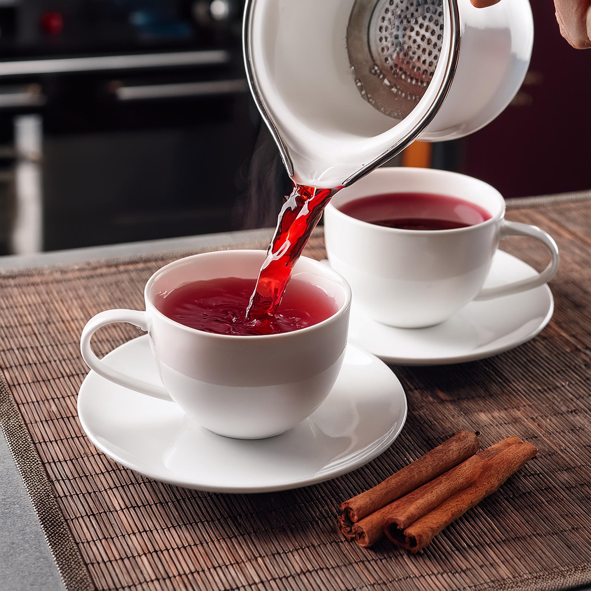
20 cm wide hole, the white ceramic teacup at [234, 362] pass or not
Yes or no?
Yes
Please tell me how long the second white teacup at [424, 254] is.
12.3 cm
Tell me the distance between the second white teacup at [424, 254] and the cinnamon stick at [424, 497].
15.8 cm
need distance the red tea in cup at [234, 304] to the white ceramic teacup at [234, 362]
6.8 cm
